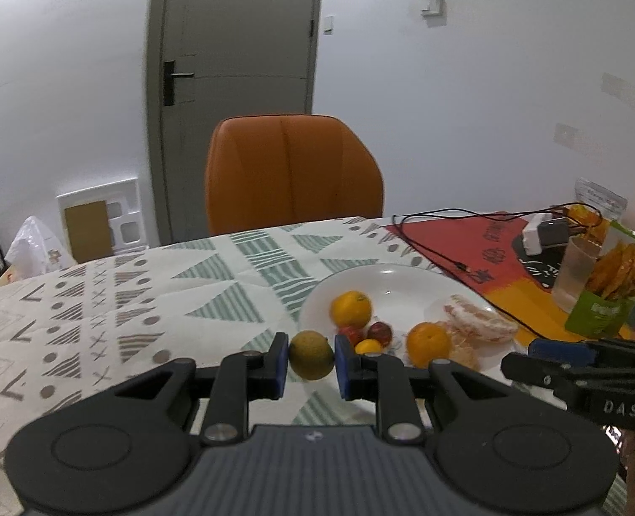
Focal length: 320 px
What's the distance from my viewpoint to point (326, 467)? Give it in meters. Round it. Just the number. 0.05
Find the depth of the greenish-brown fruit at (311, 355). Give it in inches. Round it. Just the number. 5
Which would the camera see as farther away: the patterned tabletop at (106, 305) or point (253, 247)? point (253, 247)
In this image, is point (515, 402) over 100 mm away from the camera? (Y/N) N.
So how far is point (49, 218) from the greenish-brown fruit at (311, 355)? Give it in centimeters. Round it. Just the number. 172
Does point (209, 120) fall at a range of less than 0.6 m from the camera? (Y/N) N.
